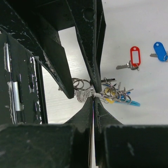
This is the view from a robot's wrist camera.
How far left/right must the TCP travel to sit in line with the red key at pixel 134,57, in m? Right by 0.093m.
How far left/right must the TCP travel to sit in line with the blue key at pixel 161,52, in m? Right by 0.155m.
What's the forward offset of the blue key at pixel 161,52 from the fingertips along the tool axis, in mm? 173mm.
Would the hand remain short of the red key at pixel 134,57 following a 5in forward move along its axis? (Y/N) Y.
